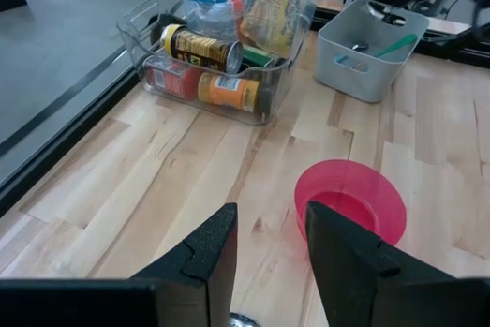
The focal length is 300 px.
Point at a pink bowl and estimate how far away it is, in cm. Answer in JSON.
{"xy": [339, 183], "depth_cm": 37.0}
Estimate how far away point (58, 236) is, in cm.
33.6
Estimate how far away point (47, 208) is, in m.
0.358
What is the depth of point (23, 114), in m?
1.726
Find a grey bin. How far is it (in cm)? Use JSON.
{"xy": [362, 74], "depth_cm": 46.2}
